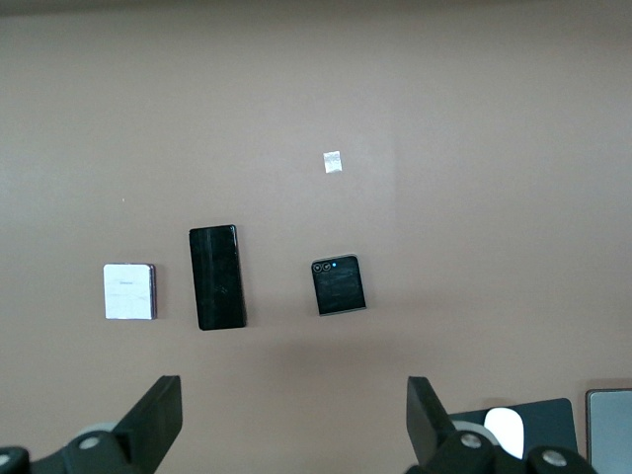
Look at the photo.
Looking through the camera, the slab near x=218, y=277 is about fifty-eight centimetres away.
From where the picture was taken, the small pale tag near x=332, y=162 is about fifty-seven centimetres away.
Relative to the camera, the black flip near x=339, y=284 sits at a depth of fifty-eight centimetres.
